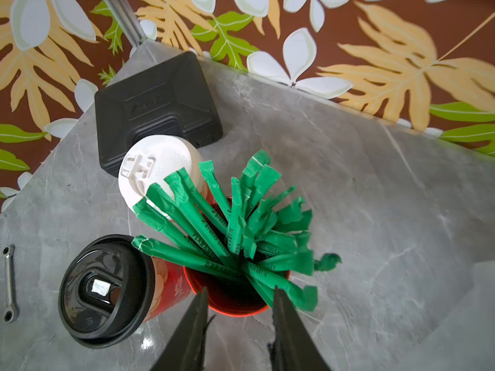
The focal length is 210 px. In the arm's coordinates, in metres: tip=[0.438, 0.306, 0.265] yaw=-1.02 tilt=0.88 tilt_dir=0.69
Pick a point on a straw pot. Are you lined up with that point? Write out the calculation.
Straw pot: at (238, 312)
Where the gripper would land, going straight down: (255, 291)
Offset right in the picture ≈ -0.014 m
Offset up in the picture ≈ -0.016 m
Picture right, in the arm's axes = (cos(yaw), sin(yaw)) = (cos(-1.02), sin(-1.02)) = (0.523, -0.852)
Picture up, in the arm's axes = (-sin(yaw), cos(yaw)) = (0.852, 0.523)
Move = offset right · picture right + offset up · picture up = -0.014 · (0.523, -0.852) + (-0.016) · (0.852, 0.523) = (-0.021, 0.004) m
Target = tip + move = (0.438, 0.306) + (-0.021, 0.004) = (0.417, 0.310) m
Distance to move = √((-0.021)² + 0.004²) = 0.021 m
Lined up (within 0.02 m)? 0.021 ≥ 0.02, so no
